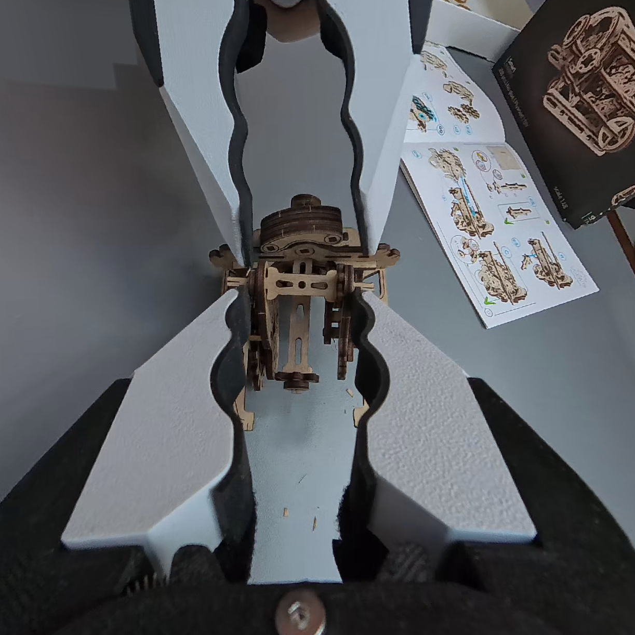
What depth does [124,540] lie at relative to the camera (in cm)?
6.1

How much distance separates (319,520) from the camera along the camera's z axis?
180 millimetres

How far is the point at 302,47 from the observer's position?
32.1 centimetres

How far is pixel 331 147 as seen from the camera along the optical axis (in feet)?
0.940

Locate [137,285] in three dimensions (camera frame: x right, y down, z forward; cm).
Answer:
(-8.3, -1.4, 19.0)

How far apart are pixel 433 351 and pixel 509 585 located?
5.3cm

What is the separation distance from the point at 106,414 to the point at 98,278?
0.121 meters

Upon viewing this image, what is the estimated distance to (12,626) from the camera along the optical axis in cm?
5.1

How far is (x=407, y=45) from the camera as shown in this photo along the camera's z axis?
129mm

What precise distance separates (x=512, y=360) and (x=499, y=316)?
3.1 cm

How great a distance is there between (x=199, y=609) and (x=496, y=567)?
40 mm

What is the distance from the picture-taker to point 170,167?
8.86 inches

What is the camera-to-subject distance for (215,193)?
0.477ft

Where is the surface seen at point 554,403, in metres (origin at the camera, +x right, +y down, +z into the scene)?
(0.150, 0.055, 0.269)

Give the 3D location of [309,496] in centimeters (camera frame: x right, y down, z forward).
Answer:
(-0.4, 7.9, 18.3)

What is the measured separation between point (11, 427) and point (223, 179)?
0.388ft

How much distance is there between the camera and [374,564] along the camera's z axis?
18.1cm

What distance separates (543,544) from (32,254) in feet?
0.667
